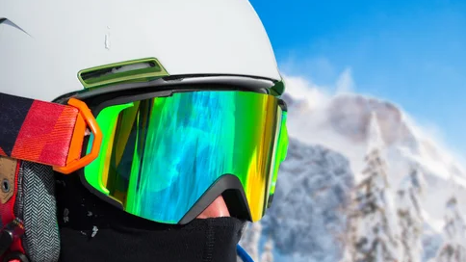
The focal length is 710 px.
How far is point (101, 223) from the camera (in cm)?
55.2
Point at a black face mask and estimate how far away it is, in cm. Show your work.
Position in the image: (136, 249)
Endpoints: (61, 240), (236, 261)
Size in pixels = sqrt((236 - 61)^2 + (261 - 240)^2) = 176 px
True size ≈ 13.7 cm
Depth = focal length * true size / size in pixels = 710 * 13.7 / 176 = 55.3 cm
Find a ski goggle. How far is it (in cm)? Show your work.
Position in the image: (190, 152)
Endpoints: (84, 170), (286, 143)
Size in pixels = sqrt((286 - 84)^2 + (170 - 143)^2) = 204 px
True size ≈ 15.9 cm
Depth = focal length * true size / size in pixels = 710 * 15.9 / 204 = 55.3 cm
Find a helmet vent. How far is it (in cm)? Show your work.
Position in the image: (122, 72)
Endpoints: (79, 78), (164, 67)
Size in pixels = sqrt((164 - 79)^2 + (78 - 67)^2) = 86 px
True size ≈ 6.5 cm
Depth = focal length * true size / size in pixels = 710 * 6.5 / 86 = 53.7 cm
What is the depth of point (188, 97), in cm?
55.0
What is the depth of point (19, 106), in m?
0.544
